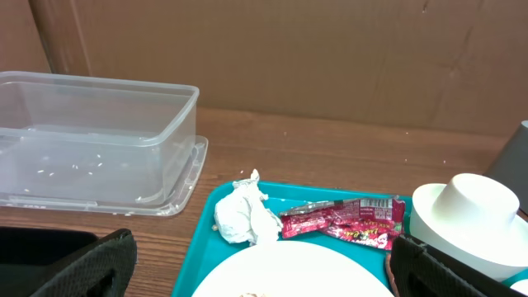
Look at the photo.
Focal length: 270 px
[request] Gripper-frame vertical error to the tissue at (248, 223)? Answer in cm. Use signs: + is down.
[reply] 12.4
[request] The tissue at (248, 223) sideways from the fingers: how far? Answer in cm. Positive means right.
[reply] -1.6
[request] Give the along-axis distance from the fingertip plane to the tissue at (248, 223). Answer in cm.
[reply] 15.1
